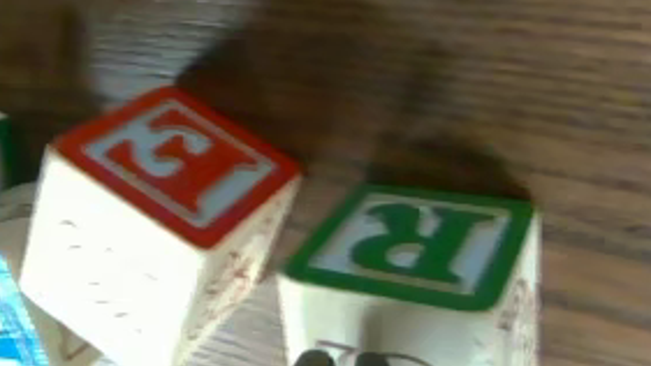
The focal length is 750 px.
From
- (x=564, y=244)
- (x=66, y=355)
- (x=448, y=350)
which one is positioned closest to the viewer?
(x=448, y=350)

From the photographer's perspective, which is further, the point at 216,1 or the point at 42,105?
the point at 42,105

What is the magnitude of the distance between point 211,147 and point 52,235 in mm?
28

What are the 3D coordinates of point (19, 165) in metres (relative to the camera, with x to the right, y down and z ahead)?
(-0.064, -0.004, 0.159)

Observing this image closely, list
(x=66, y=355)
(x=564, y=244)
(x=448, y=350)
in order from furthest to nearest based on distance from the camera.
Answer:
(x=66, y=355)
(x=564, y=244)
(x=448, y=350)

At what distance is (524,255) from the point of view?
0.10 meters

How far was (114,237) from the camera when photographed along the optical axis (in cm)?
11.0

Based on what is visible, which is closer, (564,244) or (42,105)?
(564,244)

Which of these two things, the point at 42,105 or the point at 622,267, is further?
the point at 42,105

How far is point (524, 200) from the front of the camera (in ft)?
0.37

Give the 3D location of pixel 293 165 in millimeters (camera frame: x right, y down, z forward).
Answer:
(-5, -3, 126)

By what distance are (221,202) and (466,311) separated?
0.135 feet

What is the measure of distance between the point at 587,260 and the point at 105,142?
0.07 meters

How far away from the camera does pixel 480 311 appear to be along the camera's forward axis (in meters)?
0.09

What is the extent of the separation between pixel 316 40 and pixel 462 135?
1.06 inches

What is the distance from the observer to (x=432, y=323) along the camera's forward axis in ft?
0.30

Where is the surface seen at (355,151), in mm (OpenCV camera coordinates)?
(5, -5, 122)

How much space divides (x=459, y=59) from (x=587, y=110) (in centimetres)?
1.9

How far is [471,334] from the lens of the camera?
91mm

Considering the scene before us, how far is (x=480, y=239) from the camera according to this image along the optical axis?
0.10 meters

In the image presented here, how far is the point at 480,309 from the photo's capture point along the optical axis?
0.298 feet

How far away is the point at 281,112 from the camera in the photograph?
0.411 feet
